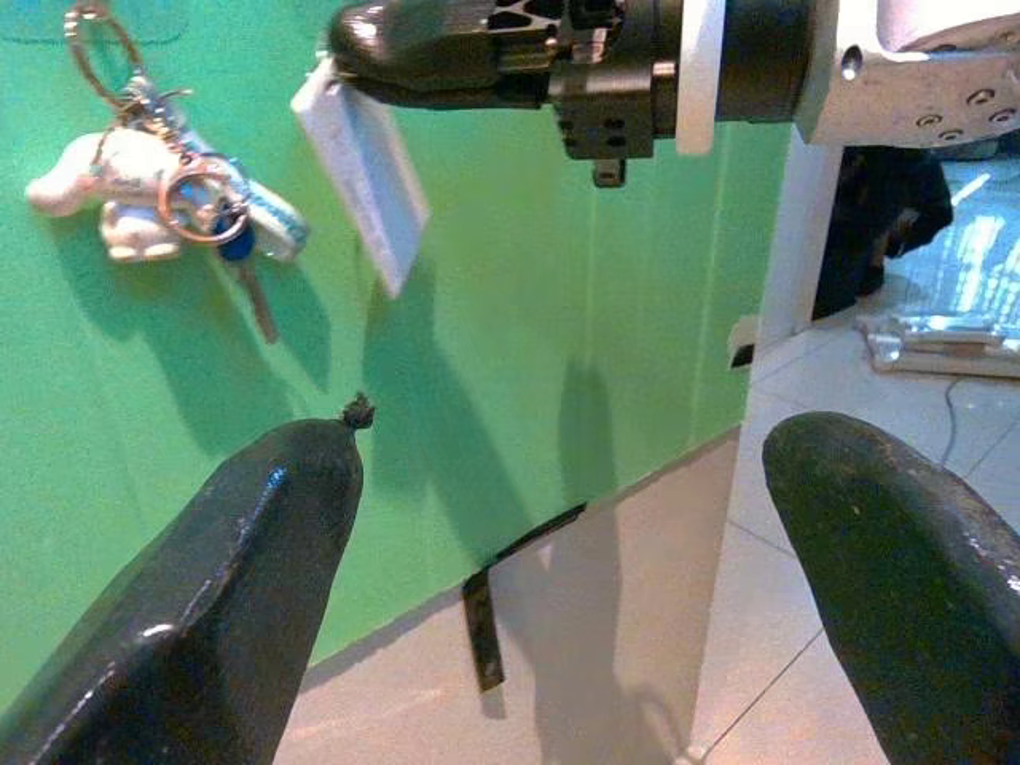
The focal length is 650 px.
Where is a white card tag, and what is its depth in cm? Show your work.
Location: (353, 131)
Endpoints: (318, 68), (416, 256)
Size in the image = sqrt((416 - 318)^2 + (256 - 68)^2) = 212 px
True size: about 7.7 cm
Distance = focal length * true size / size in the image = 650 * 7.7 / 212 = 23.6 cm
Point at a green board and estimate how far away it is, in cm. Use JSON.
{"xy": [547, 362], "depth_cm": 36.5}
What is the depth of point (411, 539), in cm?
33.8
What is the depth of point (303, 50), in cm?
22.8
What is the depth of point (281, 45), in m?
0.223
